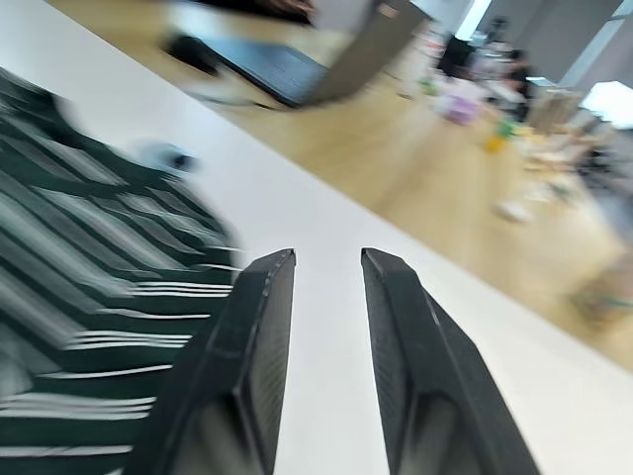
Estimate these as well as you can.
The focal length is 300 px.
Is it the case that the spot at pixel (502, 406) is closer to the camera than the spot at pixel (107, 457)? Yes or no?
=> yes
how far away is the spot at pixel (36, 142) from the camera in this shot
Tell me briefly.
=> 253mm or so.
Which is further into the scene, the spot at pixel (410, 317) or the spot at pixel (221, 244)? Answer in a sentence.
=> The spot at pixel (221, 244) lies farther out.
distance from camera to the spot at pixel (415, 308)? Tell me briefly.
=> Roughly 65mm from the viewpoint.
The spot at pixel (244, 286) — depth? Tell me briefly.
=> About 70mm.
